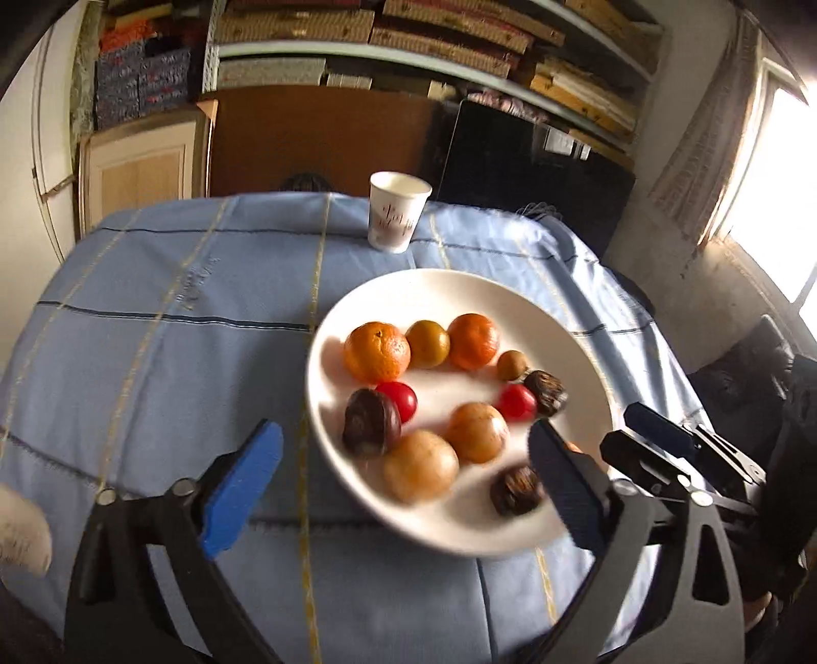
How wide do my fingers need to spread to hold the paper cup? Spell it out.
Six centimetres
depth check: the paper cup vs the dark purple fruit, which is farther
The paper cup
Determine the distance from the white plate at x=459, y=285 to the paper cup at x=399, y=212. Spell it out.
Eleven centimetres
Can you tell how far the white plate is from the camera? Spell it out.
Thirty-one centimetres
